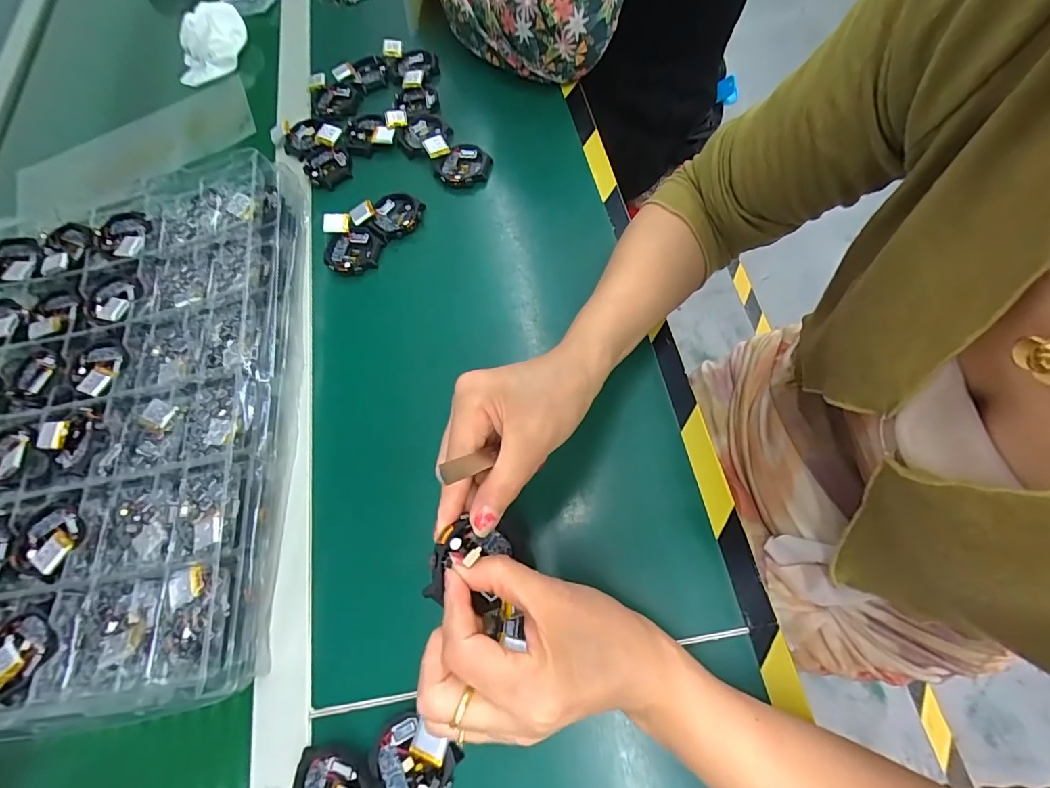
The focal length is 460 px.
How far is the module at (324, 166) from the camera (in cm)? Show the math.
Edge pixels: (303, 167), (352, 167)
Actual size ≈ 5.1 cm
Apparent size = 352 − 303 = 49 px
Distance from the camera = focal length × actual size ÷ apparent size = 460 × 5.1 ÷ 49 = 47.9 cm
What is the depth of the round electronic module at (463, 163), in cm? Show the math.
Edge pixels: (435, 166), (493, 166)
Actual size ≈ 5.7 cm
Apparent size = 493 − 435 = 58 px
Distance from the camera = focal length × actual size ÷ apparent size = 460 × 5.7 ÷ 58 = 45.2 cm
